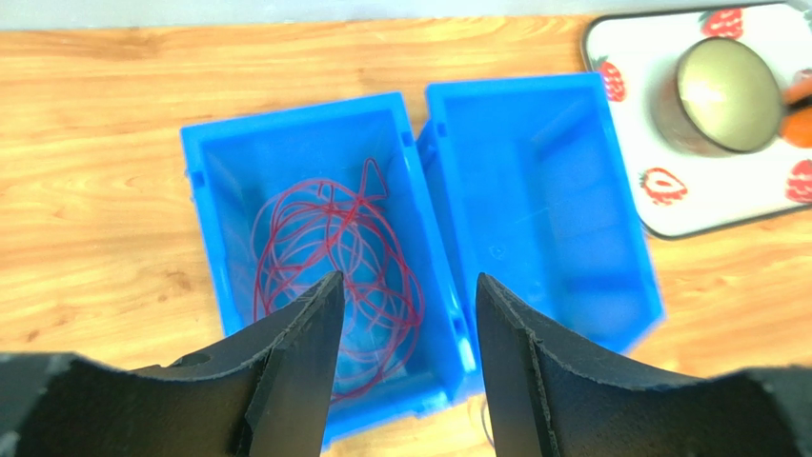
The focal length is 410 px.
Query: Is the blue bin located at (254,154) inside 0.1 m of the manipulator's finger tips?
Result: No.
